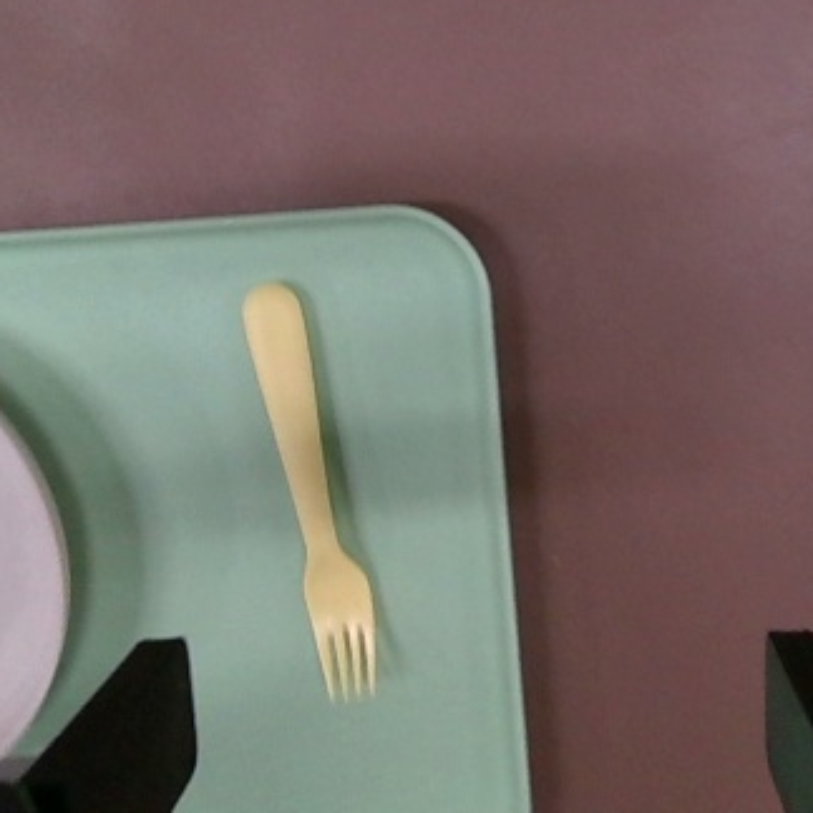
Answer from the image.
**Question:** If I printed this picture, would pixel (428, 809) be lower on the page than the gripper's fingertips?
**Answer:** yes

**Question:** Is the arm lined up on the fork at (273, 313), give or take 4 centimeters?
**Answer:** no

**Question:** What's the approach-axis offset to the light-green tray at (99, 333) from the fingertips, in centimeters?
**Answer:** around 21.1 centimeters

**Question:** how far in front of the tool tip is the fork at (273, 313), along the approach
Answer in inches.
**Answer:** around 7.9 inches

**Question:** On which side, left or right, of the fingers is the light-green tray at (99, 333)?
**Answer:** left

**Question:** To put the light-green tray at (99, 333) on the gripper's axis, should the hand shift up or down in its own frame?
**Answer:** up

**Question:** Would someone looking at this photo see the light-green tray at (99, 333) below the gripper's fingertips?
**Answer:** no

